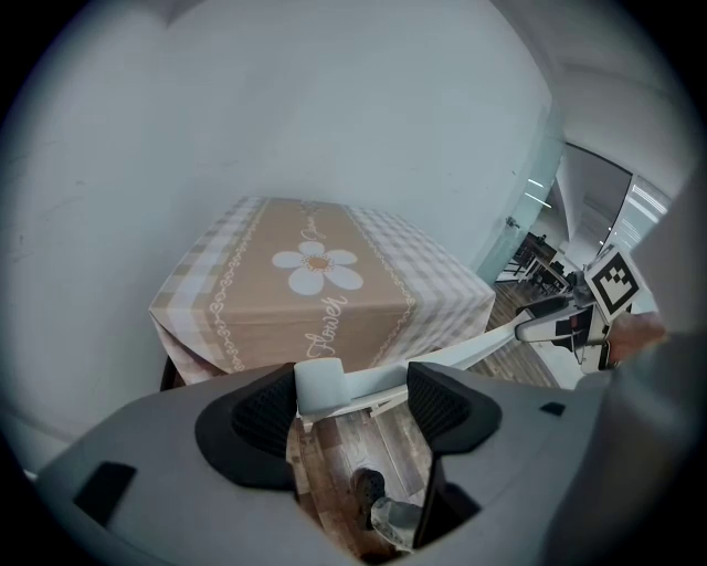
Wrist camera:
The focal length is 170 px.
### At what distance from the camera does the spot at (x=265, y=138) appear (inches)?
17.4 in

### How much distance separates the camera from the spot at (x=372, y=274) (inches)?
13.0 in

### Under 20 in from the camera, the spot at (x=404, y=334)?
yes

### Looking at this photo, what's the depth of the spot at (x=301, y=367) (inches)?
3.3 in

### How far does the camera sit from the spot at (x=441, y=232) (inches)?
40.7 in

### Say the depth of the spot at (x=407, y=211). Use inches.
33.1 in

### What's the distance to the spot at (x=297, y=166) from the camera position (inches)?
21.4 in

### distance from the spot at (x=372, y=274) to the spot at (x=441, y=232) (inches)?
37.1 in

